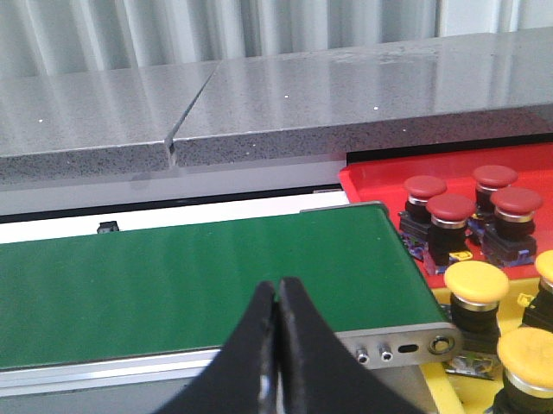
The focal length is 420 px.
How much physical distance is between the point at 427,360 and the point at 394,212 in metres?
0.264

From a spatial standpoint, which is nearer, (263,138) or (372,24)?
(263,138)

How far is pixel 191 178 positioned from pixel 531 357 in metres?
0.431

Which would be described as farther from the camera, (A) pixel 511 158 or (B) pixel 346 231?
(A) pixel 511 158

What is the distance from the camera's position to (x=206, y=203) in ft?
1.893

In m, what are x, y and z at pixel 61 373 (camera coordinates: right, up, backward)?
(-0.125, -0.104, -0.252)

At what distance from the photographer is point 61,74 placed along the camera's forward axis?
1109mm

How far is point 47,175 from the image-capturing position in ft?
1.761

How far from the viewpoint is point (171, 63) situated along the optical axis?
1.128m

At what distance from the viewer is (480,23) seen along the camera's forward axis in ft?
3.379

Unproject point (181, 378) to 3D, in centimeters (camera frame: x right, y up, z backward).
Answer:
(-5.6, -10.9, -25.8)

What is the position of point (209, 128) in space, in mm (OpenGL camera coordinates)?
(-84, 90, -552)

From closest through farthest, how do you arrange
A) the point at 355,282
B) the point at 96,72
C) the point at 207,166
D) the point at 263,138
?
the point at 355,282, the point at 263,138, the point at 207,166, the point at 96,72

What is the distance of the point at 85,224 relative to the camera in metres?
0.550

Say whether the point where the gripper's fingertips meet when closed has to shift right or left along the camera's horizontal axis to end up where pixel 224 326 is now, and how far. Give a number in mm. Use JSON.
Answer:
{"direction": "left", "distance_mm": 34}

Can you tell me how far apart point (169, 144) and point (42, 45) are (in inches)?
30.39

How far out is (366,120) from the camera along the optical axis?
52.0 cm

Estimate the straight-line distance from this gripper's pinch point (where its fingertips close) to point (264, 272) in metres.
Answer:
0.197

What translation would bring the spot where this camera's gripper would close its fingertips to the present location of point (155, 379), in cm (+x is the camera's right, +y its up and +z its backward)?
(-7.4, -7.8, -14.1)

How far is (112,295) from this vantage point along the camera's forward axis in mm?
304

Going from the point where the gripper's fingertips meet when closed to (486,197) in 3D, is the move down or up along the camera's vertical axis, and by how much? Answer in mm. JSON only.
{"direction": "up", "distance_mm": 32}

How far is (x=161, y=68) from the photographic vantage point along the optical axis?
1021 millimetres

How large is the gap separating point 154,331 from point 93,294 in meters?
0.068

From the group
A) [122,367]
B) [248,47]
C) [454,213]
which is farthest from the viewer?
[248,47]

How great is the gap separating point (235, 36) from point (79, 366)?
0.973 m

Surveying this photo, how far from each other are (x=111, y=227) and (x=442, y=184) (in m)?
0.370
